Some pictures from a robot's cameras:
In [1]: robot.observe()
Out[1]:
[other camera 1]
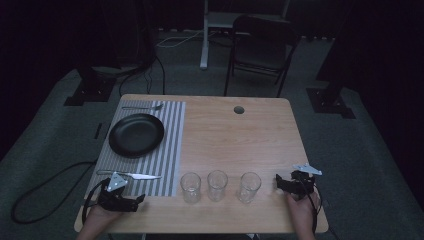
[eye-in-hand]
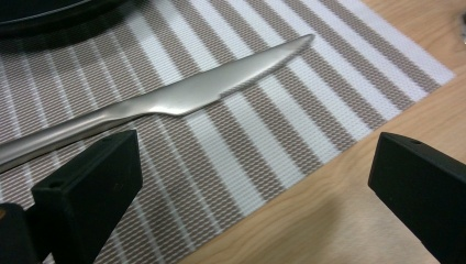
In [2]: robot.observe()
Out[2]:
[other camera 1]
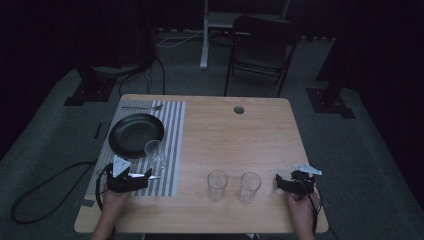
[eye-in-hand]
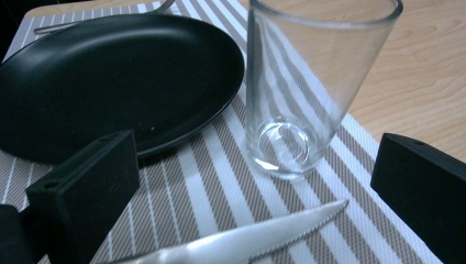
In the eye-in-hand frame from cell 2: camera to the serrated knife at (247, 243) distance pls The range from the camera to the serrated knife at (247, 243) is 13.5 centimetres.
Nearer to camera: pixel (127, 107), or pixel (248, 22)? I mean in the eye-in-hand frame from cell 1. Measured from the camera, the closer of pixel (127, 107) and pixel (248, 22) is pixel (127, 107).
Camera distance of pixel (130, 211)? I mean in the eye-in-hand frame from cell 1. Pixel (130, 211) sits 10.3 centimetres from the camera.
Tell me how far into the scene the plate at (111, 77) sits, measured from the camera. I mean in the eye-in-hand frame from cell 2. In camera coordinates, the plate at (111, 77) has a depth of 23.4 centimetres.
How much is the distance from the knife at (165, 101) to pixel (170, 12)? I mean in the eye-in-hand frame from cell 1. Going straight from the knife at (165, 101) to pixel (170, 12) covers 7.5 centimetres.
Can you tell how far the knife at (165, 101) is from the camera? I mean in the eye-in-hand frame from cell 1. From the lens, the knife at (165, 101) is about 12.3 centimetres away.
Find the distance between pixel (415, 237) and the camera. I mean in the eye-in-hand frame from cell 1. Pixel (415, 237) appears at a camera distance of 10.2 centimetres.
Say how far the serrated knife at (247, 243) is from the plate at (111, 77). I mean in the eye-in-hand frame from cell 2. The estimated distance from the plate at (111, 77) to the serrated knife at (247, 243) is 19.9 centimetres.
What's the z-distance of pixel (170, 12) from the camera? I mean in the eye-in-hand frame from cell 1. Pixel (170, 12) sits 16.0 centimetres from the camera.
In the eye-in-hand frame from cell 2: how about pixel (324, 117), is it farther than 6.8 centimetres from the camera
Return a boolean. True
